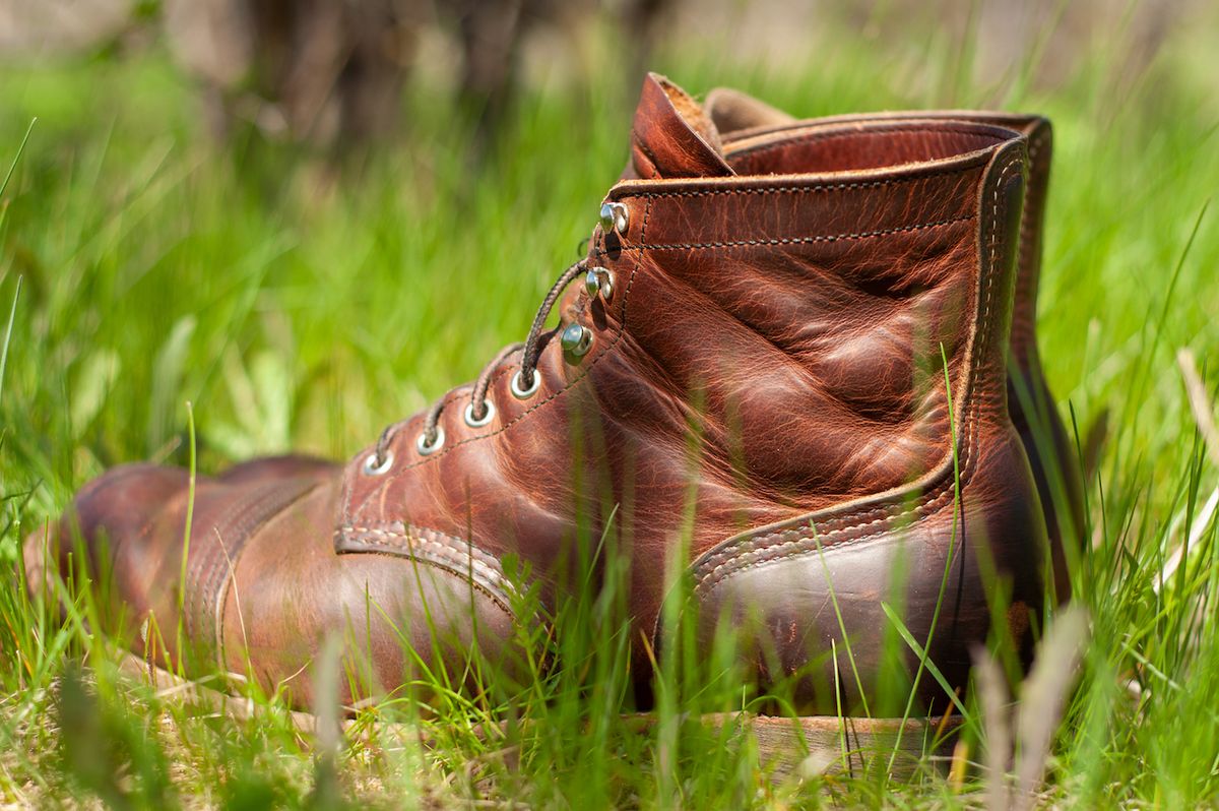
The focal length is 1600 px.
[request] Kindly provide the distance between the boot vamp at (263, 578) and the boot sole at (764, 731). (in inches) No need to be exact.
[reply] 6
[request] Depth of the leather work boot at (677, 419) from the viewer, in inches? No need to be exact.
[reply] 18
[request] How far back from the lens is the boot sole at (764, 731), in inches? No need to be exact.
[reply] 18
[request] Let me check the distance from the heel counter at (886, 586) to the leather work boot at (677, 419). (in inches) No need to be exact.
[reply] 3
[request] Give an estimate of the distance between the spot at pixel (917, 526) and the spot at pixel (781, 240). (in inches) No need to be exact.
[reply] 4
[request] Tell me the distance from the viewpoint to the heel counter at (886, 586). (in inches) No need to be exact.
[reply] 18
